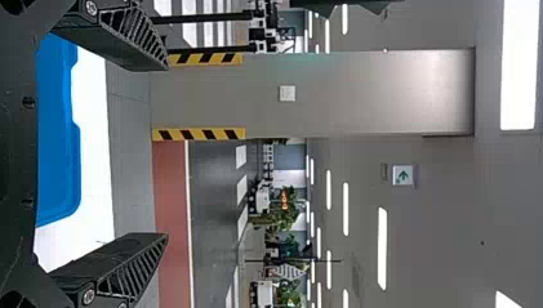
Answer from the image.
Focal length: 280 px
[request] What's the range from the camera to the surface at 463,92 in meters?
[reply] 2.25 metres.
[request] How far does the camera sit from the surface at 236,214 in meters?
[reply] 6.87 metres.
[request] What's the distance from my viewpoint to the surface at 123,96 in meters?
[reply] 1.97 metres.
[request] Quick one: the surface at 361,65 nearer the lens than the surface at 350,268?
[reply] Yes.
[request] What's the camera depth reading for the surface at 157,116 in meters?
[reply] 2.36 metres.
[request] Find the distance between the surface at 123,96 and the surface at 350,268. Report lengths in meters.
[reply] 5.96 metres.
